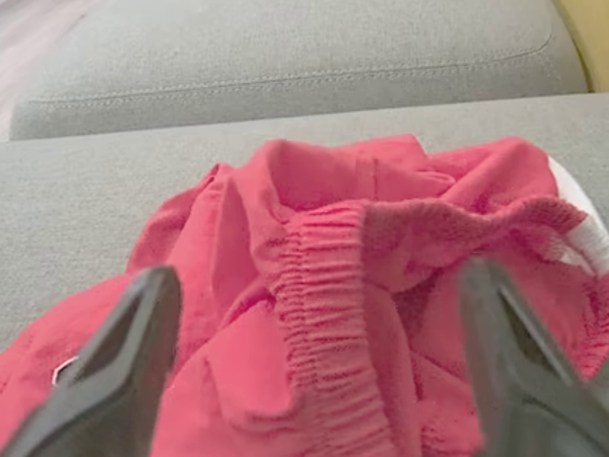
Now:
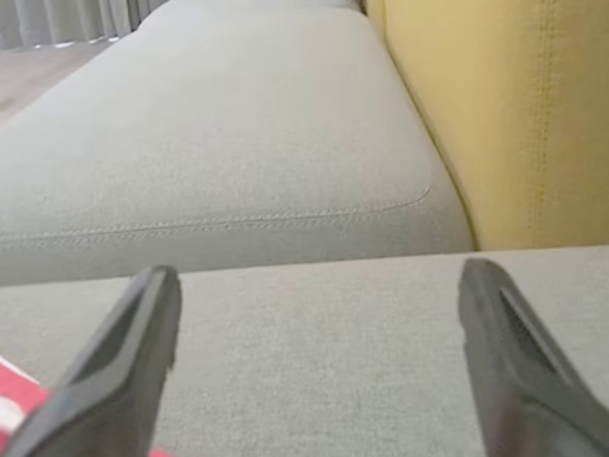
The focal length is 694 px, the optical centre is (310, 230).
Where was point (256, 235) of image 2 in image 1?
[378, 85]
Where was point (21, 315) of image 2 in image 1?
[188, 146]
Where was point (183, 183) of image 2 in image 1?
[305, 36]
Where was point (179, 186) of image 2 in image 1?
[301, 39]
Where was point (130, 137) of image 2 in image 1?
out of view
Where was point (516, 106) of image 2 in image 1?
out of view
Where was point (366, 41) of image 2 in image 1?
out of view
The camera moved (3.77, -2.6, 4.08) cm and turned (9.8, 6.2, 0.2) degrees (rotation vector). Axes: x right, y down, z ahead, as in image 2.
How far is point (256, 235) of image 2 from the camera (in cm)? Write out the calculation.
Same point in image 1: (378, 85)
Lens distortion: small
Corrected for the turn = (378, 85) rotated by (-9.8, -6.2, -0.2) degrees = (302, 206)
Parallax in x = 302 - 256 = 46 px
Pixels from centre = 302 - 310 = -8 px
Depth = (focal length * move right - pixels from centre * move ahead) / parallax = (694 * 3.77 - (-8) * 4.08) / 46 = (2616.38 - (-32.64)) / 46 = 2649.02 / 46 = 57.6 cm
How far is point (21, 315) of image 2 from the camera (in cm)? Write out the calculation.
Same point in image 1: (188, 146)
Lens distortion: small
Corrected for the turn = (188, 146) rotated by (-9.8, -6.2, -0.2) degrees = (109, 265)
Parallax in x = 109 - 21 = 88 px
Pixels from centre = 109 - 310 = -201 px
Depth = (focal length * move right - pixels from centre * move ahead) / parallax = (694 * 3.77 - (-201) * 4.08) / 88 = (2616.38 - (-820.08)) / 88 = 3436.46 / 88 = 39.1 cm
